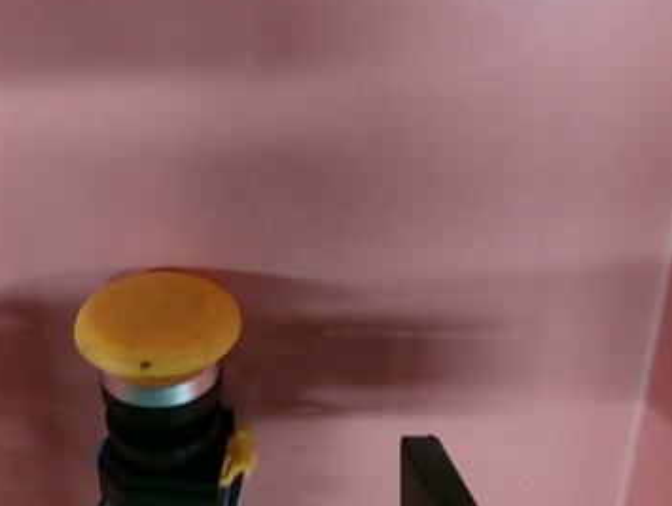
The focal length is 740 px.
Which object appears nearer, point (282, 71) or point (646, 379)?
point (282, 71)

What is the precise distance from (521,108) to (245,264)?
7.7 cm

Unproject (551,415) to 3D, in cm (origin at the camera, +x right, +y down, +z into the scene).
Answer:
(5.6, 4.2, 20.7)

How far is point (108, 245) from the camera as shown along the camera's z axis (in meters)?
0.188

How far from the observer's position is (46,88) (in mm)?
170

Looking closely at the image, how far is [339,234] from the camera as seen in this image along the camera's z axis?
0.186 metres

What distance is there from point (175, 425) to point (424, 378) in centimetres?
6.8

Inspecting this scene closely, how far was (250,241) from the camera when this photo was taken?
188mm

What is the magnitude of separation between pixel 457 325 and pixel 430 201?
0.114 ft

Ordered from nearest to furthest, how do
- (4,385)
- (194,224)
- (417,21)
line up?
(417,21) < (194,224) < (4,385)

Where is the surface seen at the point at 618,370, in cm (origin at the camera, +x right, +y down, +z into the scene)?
(7.1, 2.9, 20.0)

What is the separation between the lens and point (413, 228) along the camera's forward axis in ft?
0.608

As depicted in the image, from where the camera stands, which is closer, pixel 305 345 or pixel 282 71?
pixel 282 71

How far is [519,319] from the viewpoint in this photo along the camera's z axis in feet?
0.640

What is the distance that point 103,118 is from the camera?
174 millimetres

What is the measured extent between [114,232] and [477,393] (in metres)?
0.105

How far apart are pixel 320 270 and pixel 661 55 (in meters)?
0.092

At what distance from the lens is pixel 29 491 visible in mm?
225

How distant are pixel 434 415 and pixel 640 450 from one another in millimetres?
52

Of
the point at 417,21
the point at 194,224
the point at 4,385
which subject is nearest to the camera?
the point at 417,21

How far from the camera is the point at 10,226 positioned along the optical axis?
186 millimetres

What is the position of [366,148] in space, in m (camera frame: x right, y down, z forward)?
(0.007, -0.025, 0.177)
